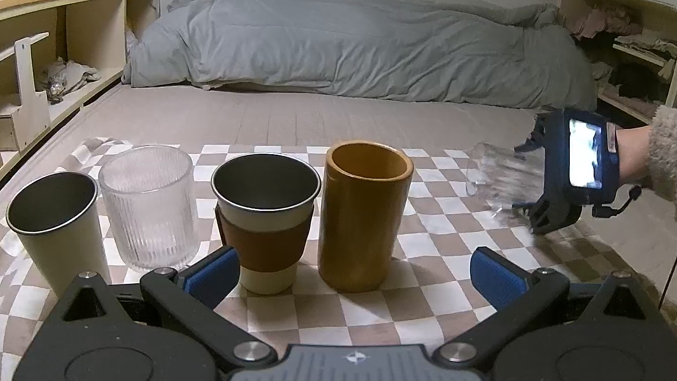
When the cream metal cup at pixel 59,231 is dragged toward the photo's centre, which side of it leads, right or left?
Right
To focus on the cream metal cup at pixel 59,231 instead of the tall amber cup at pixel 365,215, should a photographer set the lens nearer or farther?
Nearer
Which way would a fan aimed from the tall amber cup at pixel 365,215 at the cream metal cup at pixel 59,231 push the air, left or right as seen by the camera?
Left
